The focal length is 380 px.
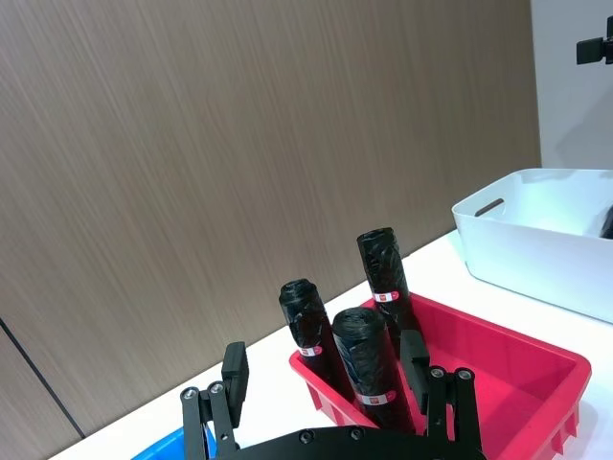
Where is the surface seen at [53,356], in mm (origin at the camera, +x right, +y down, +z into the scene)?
(-329, 169, 482)

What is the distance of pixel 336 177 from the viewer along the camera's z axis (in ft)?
2.041

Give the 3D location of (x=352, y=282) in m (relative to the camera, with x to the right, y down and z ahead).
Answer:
(0.080, 0.103, 0.679)

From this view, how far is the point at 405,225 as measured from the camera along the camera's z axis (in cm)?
70.8

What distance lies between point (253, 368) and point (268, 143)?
333 millimetres

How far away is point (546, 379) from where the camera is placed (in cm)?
34.8

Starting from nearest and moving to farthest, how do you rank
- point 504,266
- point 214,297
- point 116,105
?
point 116,105, point 504,266, point 214,297

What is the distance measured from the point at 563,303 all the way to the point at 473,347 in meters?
0.139

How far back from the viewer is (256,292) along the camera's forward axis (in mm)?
596

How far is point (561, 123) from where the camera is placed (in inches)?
30.29

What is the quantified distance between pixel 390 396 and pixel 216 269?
327mm

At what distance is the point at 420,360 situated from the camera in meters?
0.167

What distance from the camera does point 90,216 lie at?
1.555 feet

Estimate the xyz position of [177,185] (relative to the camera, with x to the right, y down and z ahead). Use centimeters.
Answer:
(-17.8, -5.4, 51.4)

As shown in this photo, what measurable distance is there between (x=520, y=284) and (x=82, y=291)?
57.5 cm

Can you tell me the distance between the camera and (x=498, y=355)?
388 millimetres

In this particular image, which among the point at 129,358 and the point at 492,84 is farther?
the point at 492,84

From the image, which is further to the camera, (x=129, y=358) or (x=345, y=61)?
(x=345, y=61)

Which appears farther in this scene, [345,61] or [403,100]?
[403,100]

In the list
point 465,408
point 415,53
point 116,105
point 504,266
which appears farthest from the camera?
point 415,53

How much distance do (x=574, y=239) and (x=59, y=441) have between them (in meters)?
0.686

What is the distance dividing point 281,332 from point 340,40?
1.544 feet

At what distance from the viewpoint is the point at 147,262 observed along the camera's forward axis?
515 mm
